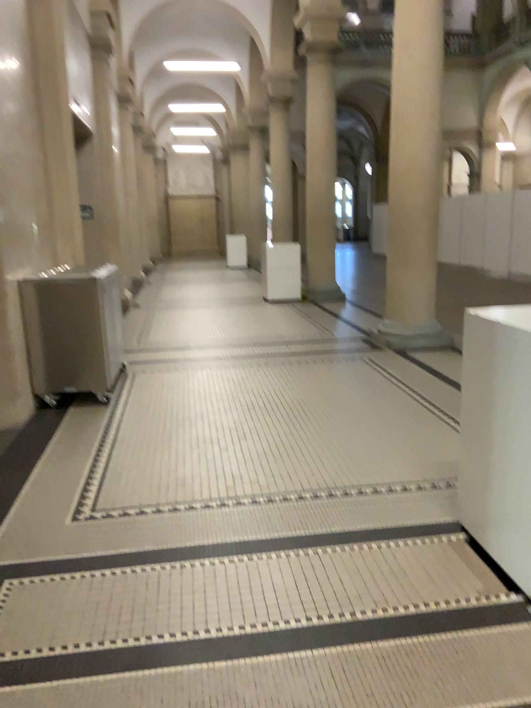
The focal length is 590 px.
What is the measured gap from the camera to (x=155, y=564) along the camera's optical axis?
8.04ft

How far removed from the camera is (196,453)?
3.60 metres

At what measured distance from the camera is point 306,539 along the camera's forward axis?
261cm

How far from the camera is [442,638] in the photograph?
1.98 meters

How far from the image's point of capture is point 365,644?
196 centimetres

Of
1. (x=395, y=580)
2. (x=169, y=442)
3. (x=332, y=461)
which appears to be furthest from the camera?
(x=169, y=442)

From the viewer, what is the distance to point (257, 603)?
219cm

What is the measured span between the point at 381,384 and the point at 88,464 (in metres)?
2.50

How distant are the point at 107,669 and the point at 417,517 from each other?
151 cm

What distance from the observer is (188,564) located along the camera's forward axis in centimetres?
244

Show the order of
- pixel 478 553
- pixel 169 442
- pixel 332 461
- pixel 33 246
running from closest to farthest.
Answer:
1. pixel 478 553
2. pixel 332 461
3. pixel 169 442
4. pixel 33 246

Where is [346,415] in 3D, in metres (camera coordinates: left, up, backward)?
(-0.56, -0.45, -4.22)

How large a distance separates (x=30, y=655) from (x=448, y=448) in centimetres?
253

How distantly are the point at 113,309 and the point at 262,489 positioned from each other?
2230 mm

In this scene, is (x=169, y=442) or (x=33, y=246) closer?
(x=169, y=442)

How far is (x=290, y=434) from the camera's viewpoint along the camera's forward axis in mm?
3883

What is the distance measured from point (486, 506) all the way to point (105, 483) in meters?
1.95

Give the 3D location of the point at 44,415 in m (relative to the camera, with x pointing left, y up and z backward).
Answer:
(1.67, -0.47, -4.43)

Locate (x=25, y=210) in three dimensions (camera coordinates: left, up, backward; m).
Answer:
(1.81, 1.06, -4.42)

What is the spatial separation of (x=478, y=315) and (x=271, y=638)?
56.5 inches

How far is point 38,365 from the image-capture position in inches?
174

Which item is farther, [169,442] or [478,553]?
[169,442]
